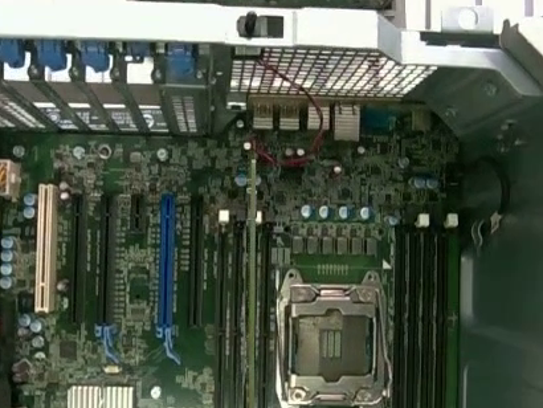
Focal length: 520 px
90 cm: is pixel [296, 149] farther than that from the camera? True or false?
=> false
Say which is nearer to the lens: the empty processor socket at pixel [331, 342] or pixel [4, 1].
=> pixel [4, 1]
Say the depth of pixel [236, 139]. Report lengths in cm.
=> 37.2 cm
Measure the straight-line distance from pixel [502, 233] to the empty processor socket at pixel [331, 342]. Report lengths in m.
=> 0.130 m
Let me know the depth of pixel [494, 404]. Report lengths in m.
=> 0.329 m
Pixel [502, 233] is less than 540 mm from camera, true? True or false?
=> true
